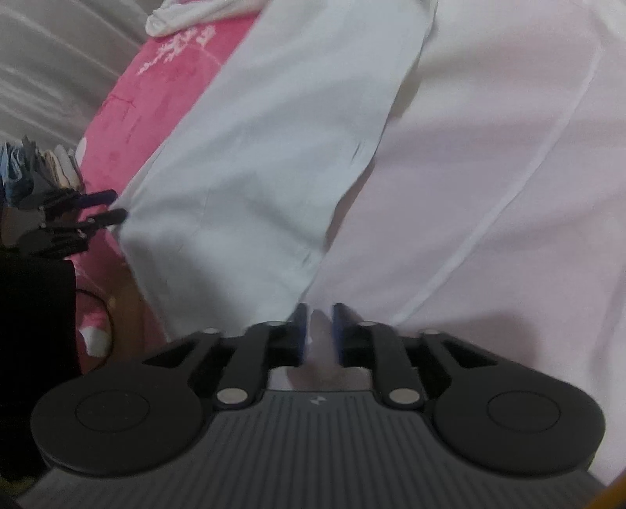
point (359,361) distance from viewpoint (m): 0.089
depth to point (470,270) (m): 0.146
point (439,100) distance from lens (m): 0.169
